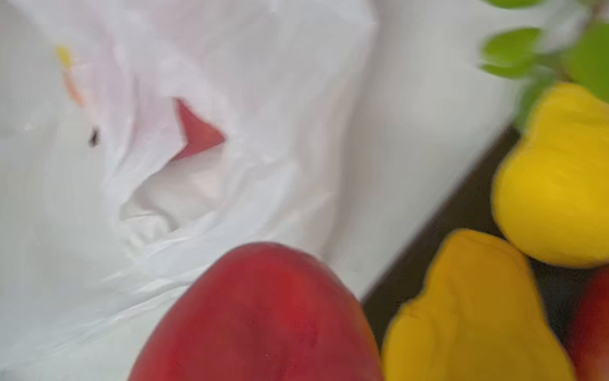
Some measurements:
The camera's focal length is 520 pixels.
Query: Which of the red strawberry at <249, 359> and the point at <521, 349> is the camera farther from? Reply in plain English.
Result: The point at <521, 349>, by depth.
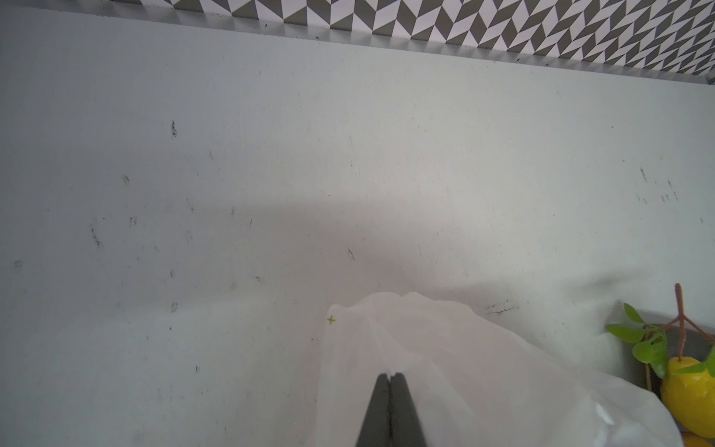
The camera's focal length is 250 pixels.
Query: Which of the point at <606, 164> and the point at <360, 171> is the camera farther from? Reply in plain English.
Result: The point at <606, 164>, by depth.
